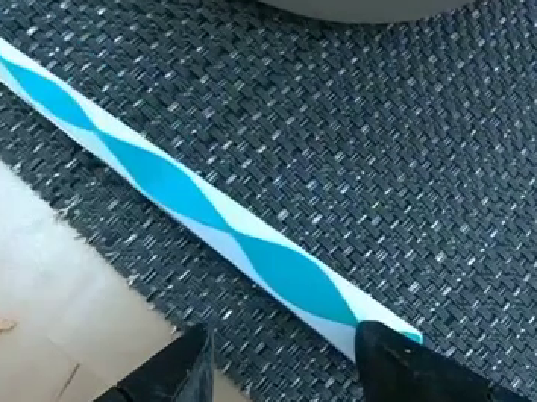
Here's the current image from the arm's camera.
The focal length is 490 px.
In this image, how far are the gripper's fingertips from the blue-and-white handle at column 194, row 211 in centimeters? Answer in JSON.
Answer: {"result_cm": 3.7}
